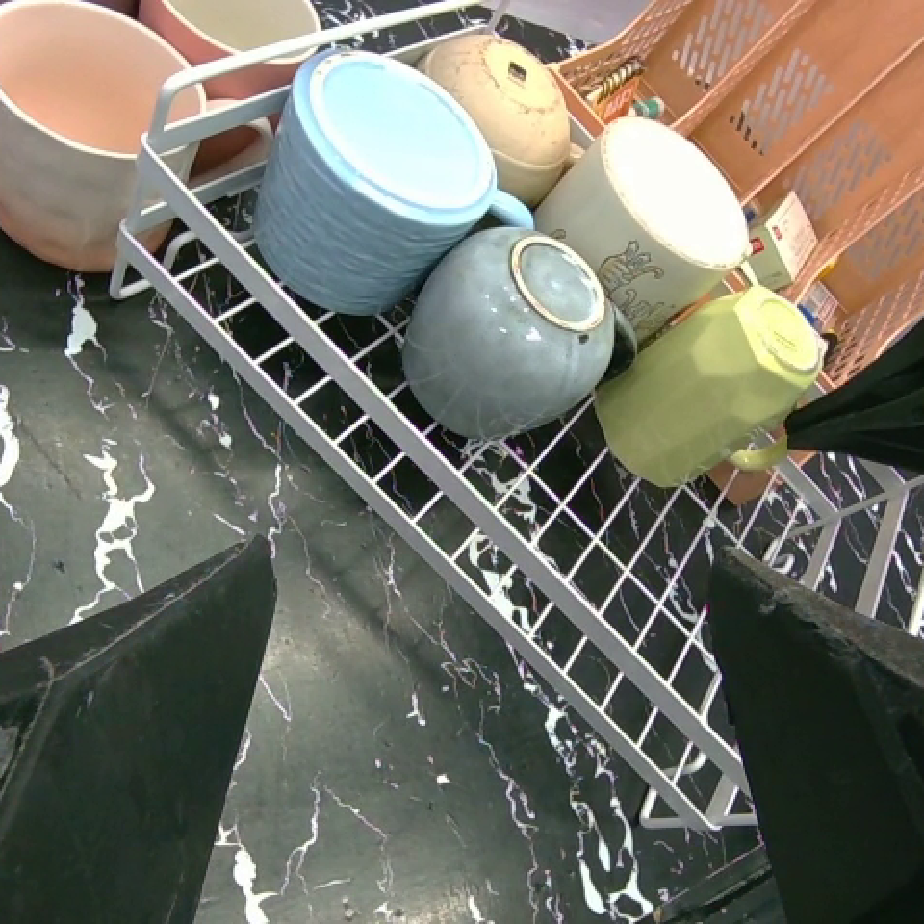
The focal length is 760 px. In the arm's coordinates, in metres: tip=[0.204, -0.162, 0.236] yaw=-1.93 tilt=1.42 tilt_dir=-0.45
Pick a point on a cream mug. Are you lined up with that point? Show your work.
Cream mug: pixel (72, 72)
Where the gripper would land if it went straight down: (212, 735)
Offset right in the image ≈ -0.132 m
Offset up in the image ≈ 0.268 m
Image right, in the arm's axes = (cos(yaw), sin(yaw)) = (cos(-1.93), sin(-1.93)) = (-0.352, -0.936)
Image up, in the arm's axes = (-sin(yaw), cos(yaw)) = (0.936, -0.352)
Move = offset right × image right + offset up × image up = -0.132 × (-0.352, -0.936) + 0.268 × (0.936, -0.352) = (0.297, 0.029) m
New position = tip + move = (0.204, -0.162) + (0.297, 0.029) = (0.501, -0.133) m
Distance to move = √(0.297² + 0.029²) = 0.298 m
Lined up (within 0.02 m)? 0.298 ≥ 0.02, so no
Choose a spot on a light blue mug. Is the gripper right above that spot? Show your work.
Light blue mug: pixel (380, 178)
Where the gripper would land if it went straight down: (212, 735)
Offset right in the image ≈ -0.001 m
Offset up in the image ≈ 0.206 m
Image right, in the arm's axes = (cos(yaw), sin(yaw)) = (cos(-1.93), sin(-1.93)) = (-0.352, -0.936)
Image up, in the arm's axes = (-sin(yaw), cos(yaw)) = (0.936, -0.352)
Move = offset right × image right + offset up × image up = -0.001 × (-0.352, -0.936) + 0.206 × (0.936, -0.352) = (0.193, -0.072) m
New position = tip + move = (0.204, -0.162) + (0.193, -0.072) = (0.397, -0.234) m
Distance to move = √(0.193² + (-0.072)²) = 0.206 m
Lined up (within 0.02 m)? 0.206 ≥ 0.02, so no
